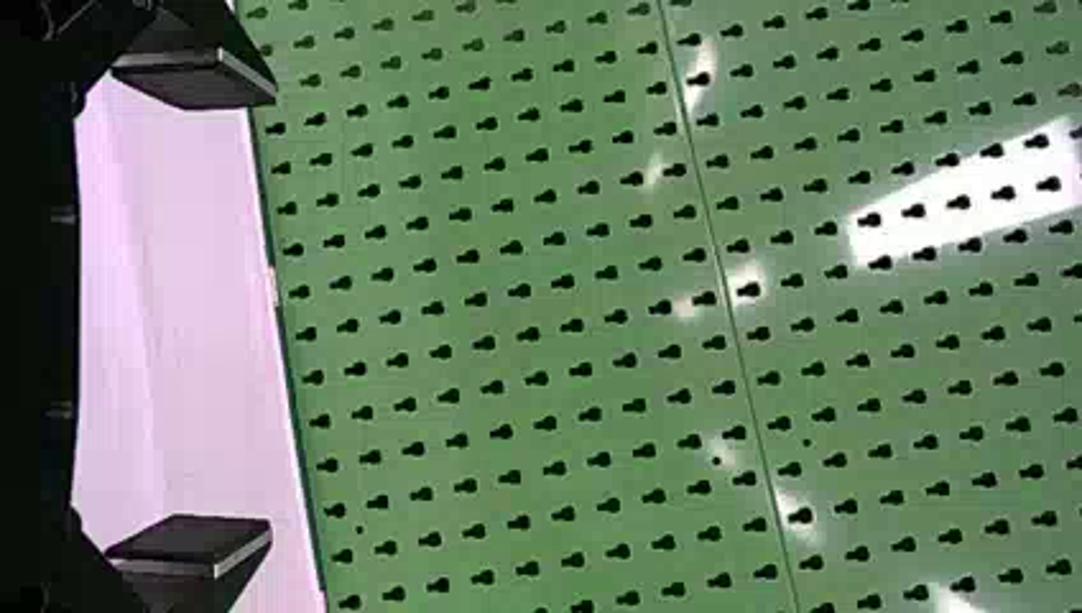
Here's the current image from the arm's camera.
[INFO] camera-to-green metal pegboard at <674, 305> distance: 62.0 cm
